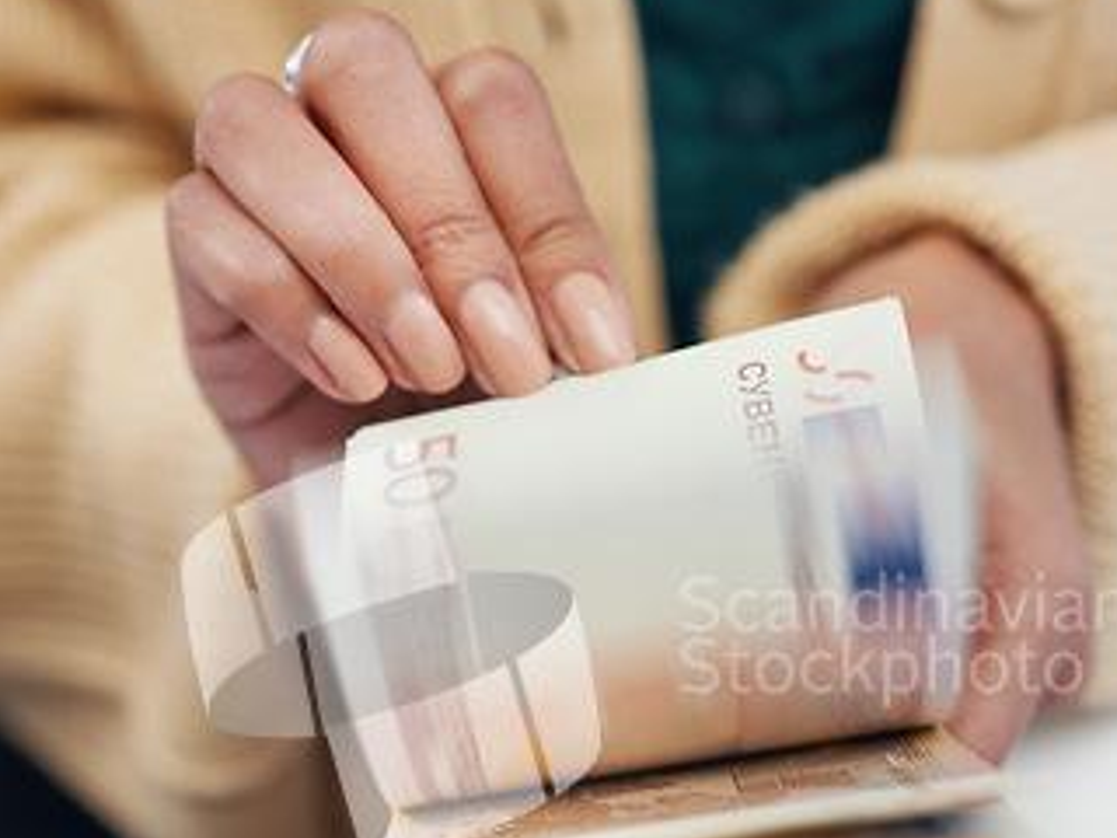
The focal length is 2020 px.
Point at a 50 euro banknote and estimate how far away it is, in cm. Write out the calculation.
Position in the image: (661, 560)
Edge pixels: (326, 665), (968, 469)
Apparent span = √((968 - 326)² + (665 - 469)²) = 671 px
Real span ≈ 12.9 cm
Depth = focal length × real span / apparent span = 2020 × 12.9 / 671 = 38.8 cm
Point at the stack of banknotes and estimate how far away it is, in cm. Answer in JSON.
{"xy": [664, 693], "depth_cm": 39.8}
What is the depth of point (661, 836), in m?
0.399
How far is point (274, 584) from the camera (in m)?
0.404
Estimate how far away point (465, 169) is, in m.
0.422
